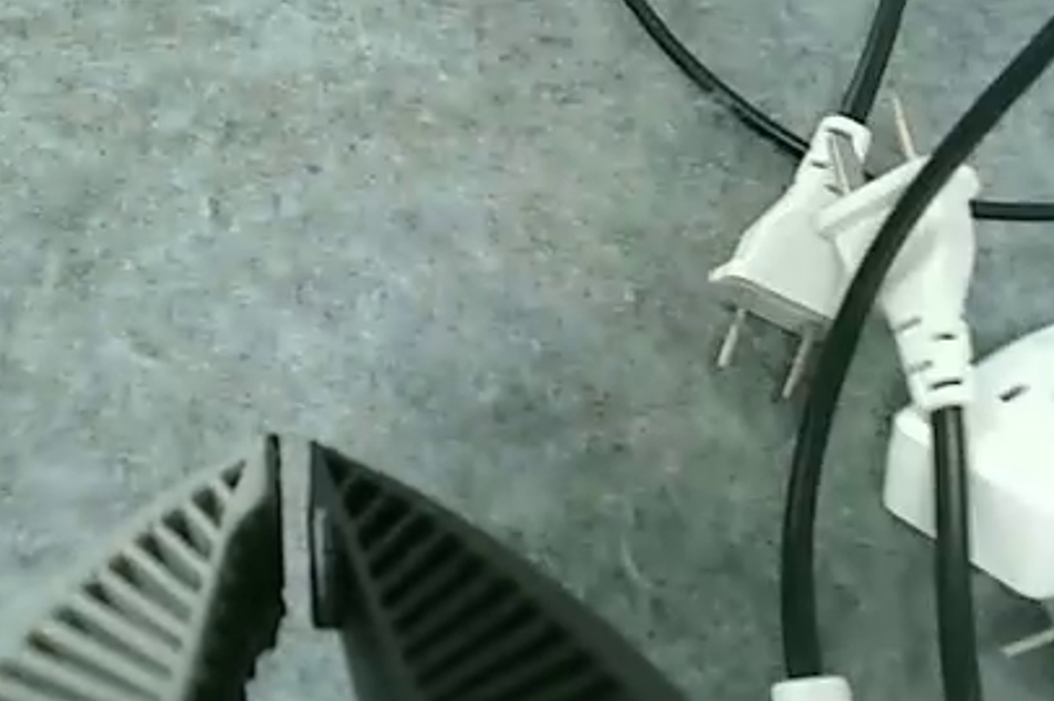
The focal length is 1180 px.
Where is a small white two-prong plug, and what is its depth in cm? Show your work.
Position in the image: (780, 279)
Opposite edges: (752, 226), (845, 272)
Apparent size = √((845 - 752)² + (272 - 226)²) = 104 px
True size ≈ 1.4 cm
Depth = focal length · true size / apparent size = 1180 · 1.4 / 104 = 15.9 cm
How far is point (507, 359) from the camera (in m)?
0.17
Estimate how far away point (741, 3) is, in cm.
18.6
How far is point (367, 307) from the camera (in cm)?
16.9
